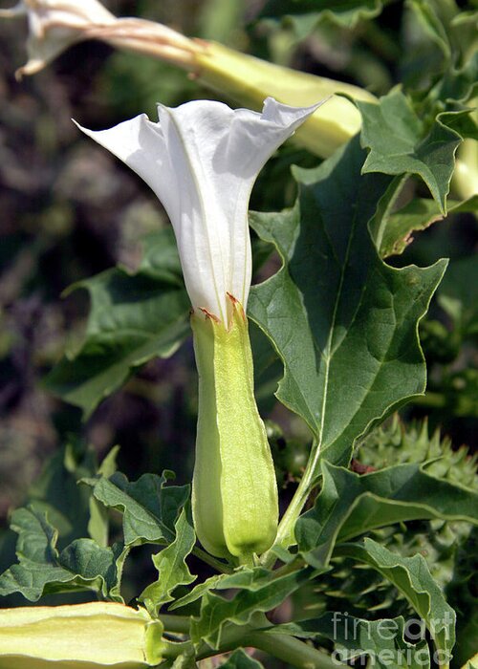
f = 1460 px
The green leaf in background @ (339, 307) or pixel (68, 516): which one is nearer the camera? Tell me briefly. Pretty sure it's the green leaf in background @ (339, 307).
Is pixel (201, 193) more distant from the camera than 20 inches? no
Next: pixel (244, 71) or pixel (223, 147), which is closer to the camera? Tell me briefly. Looks like pixel (223, 147).
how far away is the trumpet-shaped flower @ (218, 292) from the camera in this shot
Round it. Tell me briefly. Somewhere near 9 inches.
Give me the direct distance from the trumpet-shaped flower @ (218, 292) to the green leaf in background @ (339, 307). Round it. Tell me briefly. About 1 inch, straight-line.
